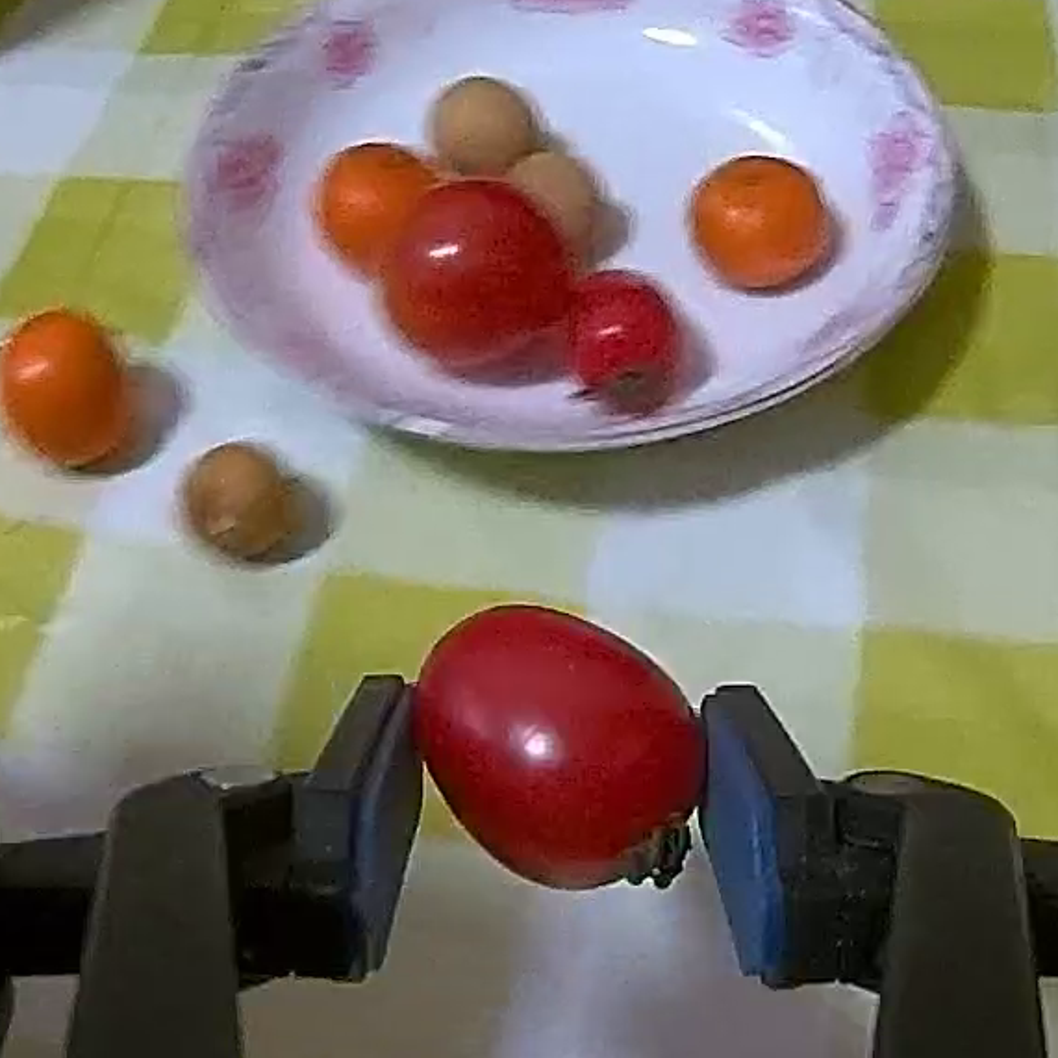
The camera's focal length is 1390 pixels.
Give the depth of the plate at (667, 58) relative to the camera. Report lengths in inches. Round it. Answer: about 15 in
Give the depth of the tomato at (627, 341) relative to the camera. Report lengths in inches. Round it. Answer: about 11 in
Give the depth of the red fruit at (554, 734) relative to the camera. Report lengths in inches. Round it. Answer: about 5 in
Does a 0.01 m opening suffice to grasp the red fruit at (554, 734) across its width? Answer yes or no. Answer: no
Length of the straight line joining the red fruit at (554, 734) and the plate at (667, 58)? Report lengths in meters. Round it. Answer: about 0.27 m
